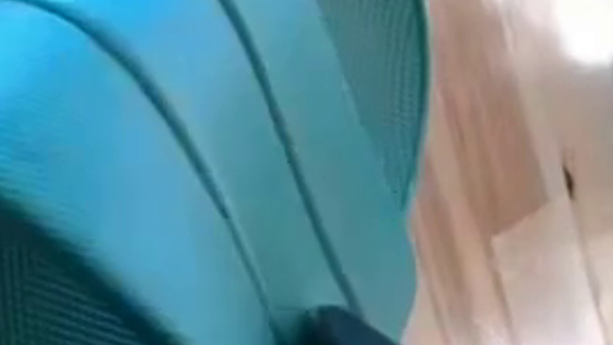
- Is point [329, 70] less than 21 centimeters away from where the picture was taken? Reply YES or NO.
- YES.
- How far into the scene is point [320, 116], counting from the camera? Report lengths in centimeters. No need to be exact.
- Approximately 12 centimeters.
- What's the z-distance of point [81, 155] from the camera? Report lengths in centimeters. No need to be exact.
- Approximately 8 centimeters.
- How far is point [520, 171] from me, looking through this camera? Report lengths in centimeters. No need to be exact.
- Approximately 24 centimeters.
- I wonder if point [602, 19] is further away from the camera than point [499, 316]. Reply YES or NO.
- YES.
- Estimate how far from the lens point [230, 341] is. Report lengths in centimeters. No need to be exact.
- Approximately 9 centimeters.
